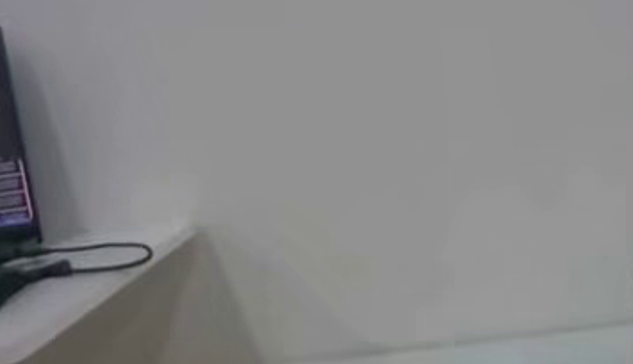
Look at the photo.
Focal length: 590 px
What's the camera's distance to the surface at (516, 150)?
About 66.4 centimetres.
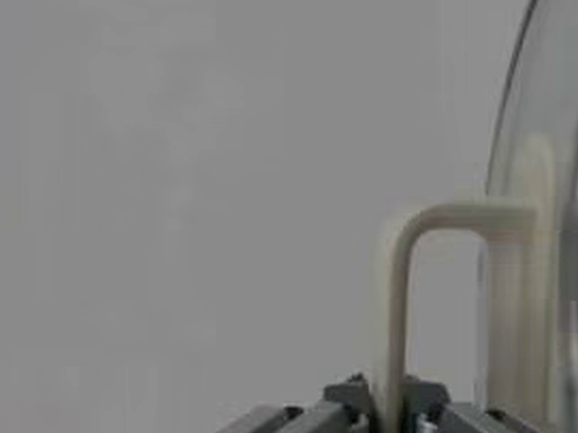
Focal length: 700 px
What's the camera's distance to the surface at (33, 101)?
About 54.4 centimetres.
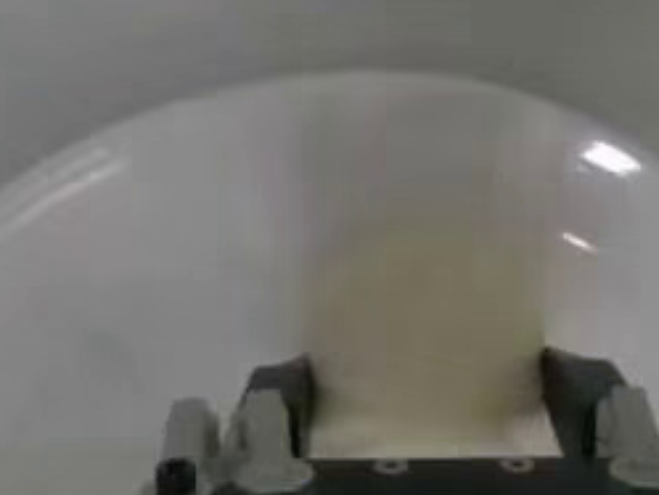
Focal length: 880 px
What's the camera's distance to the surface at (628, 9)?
About 25.3 centimetres.
